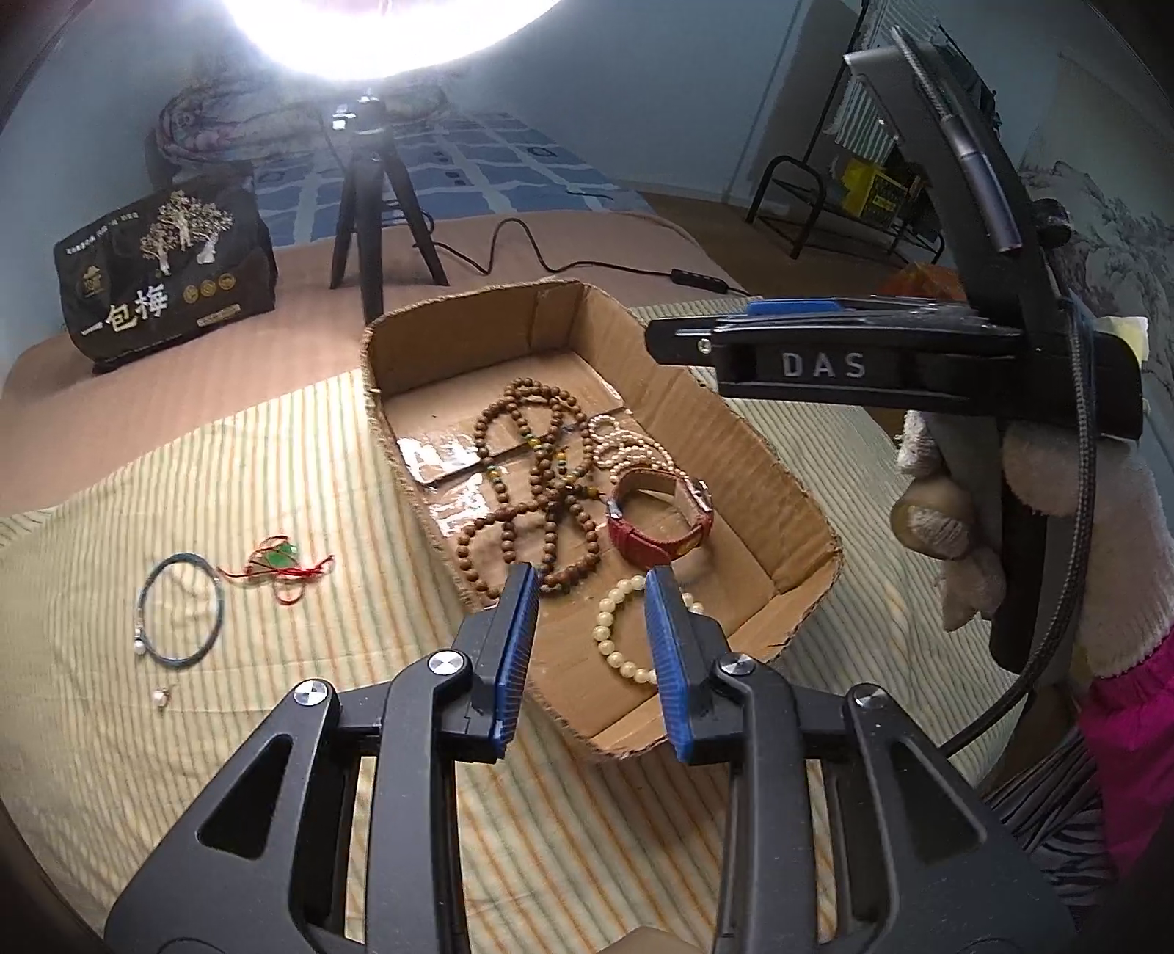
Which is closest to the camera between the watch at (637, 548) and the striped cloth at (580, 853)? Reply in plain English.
Between the striped cloth at (580, 853) and the watch at (637, 548), the nearer to the camera turns out to be the striped cloth.
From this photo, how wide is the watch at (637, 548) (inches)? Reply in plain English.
For the watch at (637, 548), the width is 2.2in.
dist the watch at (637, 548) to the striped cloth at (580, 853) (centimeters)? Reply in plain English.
A straight line from the watch at (637, 548) to the striped cloth at (580, 853) would be 15.8cm long.
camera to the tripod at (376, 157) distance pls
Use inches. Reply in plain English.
The depth of the tripod at (376, 157) is 9.6in.
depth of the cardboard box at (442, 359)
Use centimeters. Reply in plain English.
In this image, the depth of the cardboard box at (442, 359) is roughly 28.5cm.
